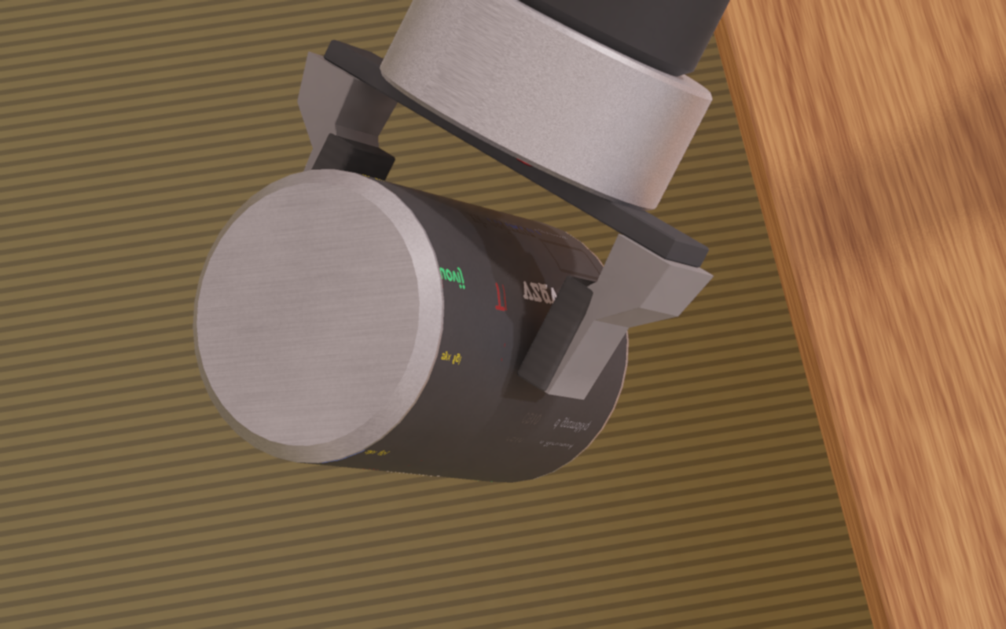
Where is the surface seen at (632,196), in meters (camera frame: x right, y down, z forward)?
(0.033, -0.030, 0.744)

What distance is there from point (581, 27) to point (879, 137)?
49.7 cm

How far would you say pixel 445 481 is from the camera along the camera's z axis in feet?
6.18

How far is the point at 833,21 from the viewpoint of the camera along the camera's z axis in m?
1.24

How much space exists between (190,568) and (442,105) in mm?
1157

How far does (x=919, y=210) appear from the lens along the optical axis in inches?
46.92

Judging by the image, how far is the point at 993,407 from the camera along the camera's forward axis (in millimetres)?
1147

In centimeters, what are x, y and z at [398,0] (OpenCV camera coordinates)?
(-7.4, -22.3, 207.2)

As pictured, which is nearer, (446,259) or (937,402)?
(446,259)

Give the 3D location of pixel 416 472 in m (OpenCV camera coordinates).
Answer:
(-0.023, 0.042, 0.769)

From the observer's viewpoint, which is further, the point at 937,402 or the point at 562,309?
the point at 937,402

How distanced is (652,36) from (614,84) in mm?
18

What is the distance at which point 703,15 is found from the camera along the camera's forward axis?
2.437 feet

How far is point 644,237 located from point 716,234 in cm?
124.8

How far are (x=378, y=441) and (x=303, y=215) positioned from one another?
6.0cm

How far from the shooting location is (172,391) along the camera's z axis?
191.6cm

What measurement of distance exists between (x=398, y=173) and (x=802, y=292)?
0.85 meters

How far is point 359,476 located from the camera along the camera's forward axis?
1887 mm

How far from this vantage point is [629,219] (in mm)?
738

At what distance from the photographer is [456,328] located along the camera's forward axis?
28.35 inches
